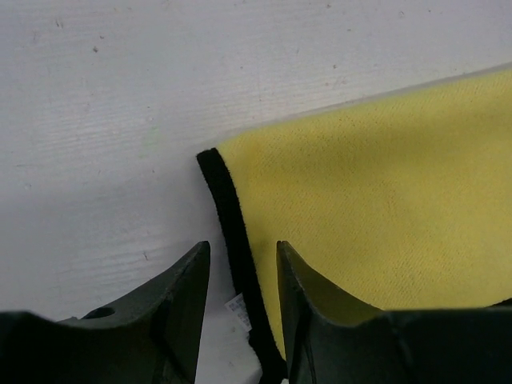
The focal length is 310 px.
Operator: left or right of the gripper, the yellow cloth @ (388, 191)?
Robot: Right.
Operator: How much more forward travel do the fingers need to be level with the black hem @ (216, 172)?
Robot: 0.03 meters.
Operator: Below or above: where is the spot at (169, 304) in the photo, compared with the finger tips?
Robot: Below.
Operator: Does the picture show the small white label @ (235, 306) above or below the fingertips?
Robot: Below.
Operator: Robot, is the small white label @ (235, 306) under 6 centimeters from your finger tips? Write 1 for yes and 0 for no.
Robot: 1
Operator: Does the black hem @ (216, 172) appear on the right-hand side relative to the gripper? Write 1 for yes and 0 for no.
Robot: 0
